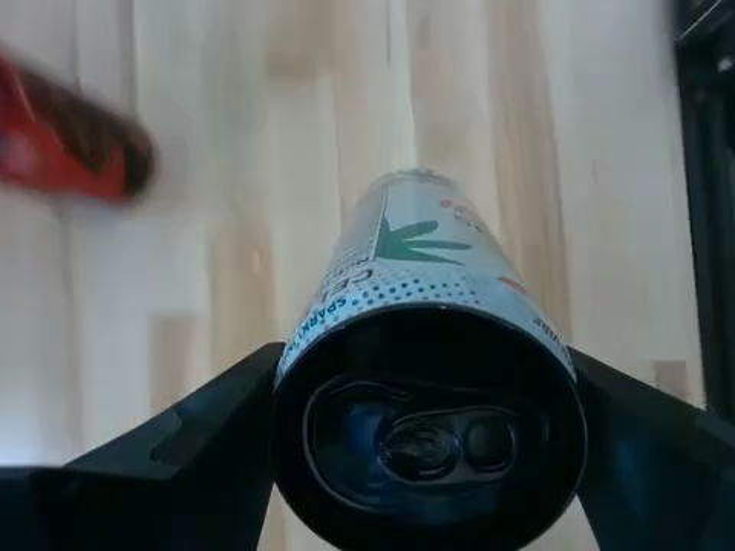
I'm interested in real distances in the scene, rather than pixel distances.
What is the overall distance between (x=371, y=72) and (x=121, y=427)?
270 mm

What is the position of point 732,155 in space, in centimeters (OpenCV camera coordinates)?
(18.7, -6.1, 25.0)

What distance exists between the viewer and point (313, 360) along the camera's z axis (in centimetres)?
7.9

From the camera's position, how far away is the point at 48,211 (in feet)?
1.088

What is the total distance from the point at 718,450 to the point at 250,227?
273 mm

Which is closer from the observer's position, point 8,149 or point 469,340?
point 469,340

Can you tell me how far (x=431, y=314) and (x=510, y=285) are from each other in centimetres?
2.3

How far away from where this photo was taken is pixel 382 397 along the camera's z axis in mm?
81

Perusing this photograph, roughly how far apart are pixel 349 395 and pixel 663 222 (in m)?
0.244

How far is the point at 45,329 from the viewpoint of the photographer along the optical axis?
12.94 inches

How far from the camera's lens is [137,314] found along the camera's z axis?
0.316 metres

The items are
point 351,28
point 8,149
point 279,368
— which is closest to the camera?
point 279,368

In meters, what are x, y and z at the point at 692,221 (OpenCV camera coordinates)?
(0.169, -0.028, 0.255)

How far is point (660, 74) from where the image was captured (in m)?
0.262

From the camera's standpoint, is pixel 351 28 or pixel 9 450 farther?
pixel 9 450

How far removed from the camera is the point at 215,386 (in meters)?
0.083

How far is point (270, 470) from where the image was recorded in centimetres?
8.7
